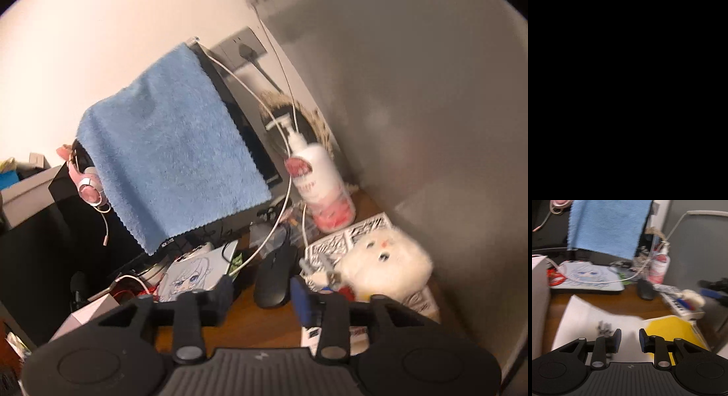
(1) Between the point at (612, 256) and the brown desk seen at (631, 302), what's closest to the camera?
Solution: brown desk seen at (631, 302)
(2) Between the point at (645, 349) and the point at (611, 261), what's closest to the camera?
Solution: point at (645, 349)
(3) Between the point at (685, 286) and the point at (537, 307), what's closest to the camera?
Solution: point at (537, 307)
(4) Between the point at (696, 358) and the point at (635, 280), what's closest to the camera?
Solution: point at (696, 358)
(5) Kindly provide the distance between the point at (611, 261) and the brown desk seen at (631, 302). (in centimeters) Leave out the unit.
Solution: 31.2
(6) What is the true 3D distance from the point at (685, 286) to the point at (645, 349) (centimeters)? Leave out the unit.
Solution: 42.8
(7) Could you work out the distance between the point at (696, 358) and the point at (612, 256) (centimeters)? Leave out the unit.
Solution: 54.8
